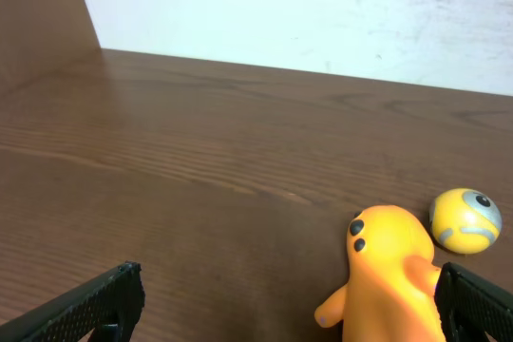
Reading the picture like a line of English text, which of the orange toy or the yellow ball would you reach last? The yellow ball.
Numbering the items starting from the image's right edge, which gets number 1, the yellow ball or the orange toy? The yellow ball.
